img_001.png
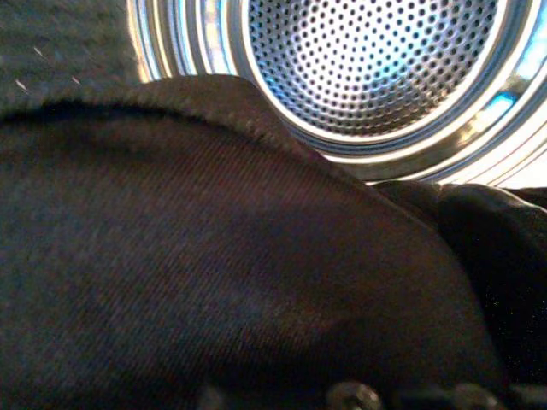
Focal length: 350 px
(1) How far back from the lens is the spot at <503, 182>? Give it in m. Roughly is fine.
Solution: 0.38
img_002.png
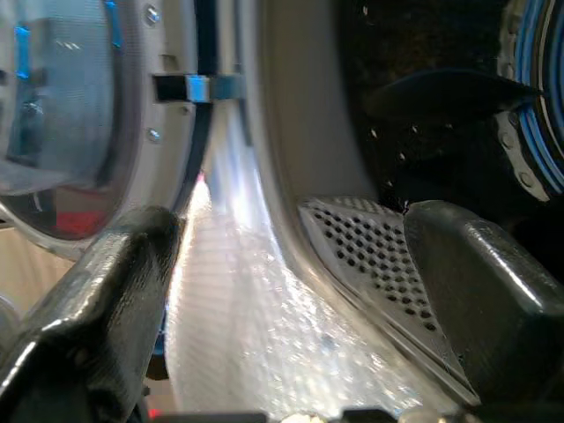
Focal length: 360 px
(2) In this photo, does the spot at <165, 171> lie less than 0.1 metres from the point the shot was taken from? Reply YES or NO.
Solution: NO
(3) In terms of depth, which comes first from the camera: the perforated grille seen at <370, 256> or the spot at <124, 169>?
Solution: perforated grille seen at <370, 256>
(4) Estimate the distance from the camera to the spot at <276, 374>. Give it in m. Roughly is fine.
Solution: 0.21
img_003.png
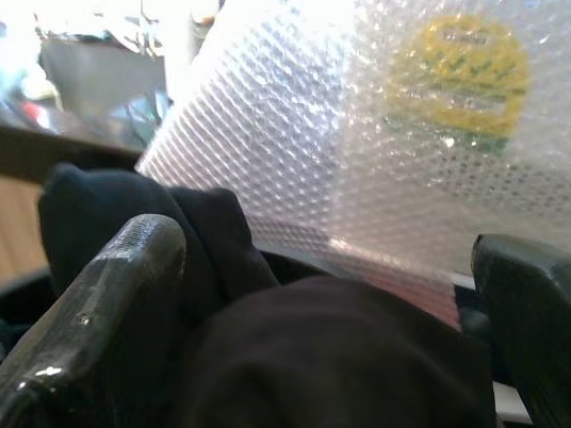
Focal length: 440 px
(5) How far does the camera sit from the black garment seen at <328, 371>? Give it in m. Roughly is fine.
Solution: 0.13
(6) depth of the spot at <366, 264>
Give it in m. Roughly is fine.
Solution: 0.32
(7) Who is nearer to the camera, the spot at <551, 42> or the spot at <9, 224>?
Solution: spot at <551, 42>
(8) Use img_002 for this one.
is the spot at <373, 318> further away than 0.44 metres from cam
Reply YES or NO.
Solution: NO
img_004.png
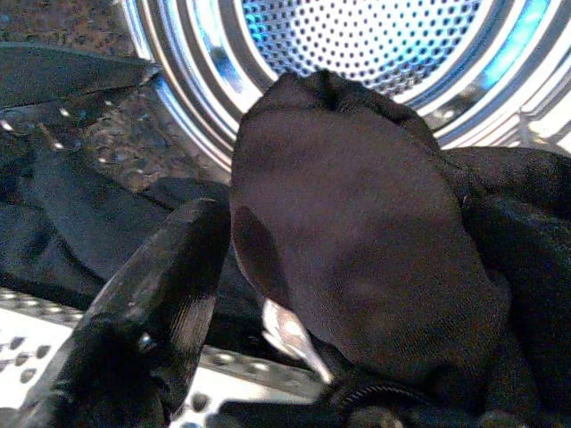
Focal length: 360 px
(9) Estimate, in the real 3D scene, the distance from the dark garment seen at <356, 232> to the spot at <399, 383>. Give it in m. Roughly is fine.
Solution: 0.03
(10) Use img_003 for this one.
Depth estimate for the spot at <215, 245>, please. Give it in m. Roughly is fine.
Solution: 0.24
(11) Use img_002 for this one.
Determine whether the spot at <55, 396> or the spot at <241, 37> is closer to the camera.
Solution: spot at <55, 396>
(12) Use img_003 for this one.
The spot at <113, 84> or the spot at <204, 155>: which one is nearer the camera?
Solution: spot at <204, 155>
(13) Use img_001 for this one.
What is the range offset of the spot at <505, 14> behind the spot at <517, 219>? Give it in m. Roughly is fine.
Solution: 0.32
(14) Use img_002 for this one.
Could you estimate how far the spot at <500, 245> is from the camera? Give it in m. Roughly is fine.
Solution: 0.07
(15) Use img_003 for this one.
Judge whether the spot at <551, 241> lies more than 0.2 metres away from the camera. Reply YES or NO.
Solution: YES
